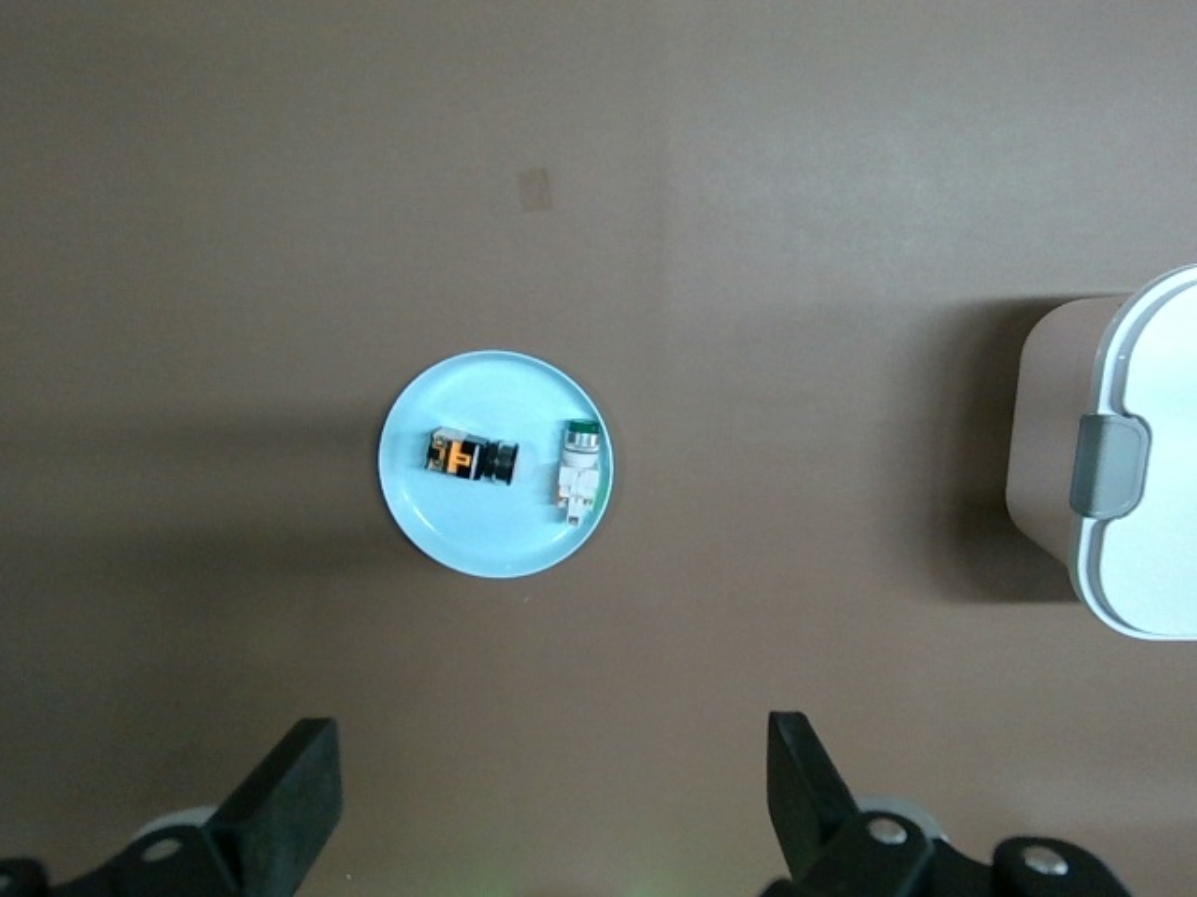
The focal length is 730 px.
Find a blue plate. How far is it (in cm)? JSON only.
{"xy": [483, 527], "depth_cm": 59.9}
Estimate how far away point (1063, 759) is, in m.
0.657
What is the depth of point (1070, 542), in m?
0.465
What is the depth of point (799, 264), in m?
0.559
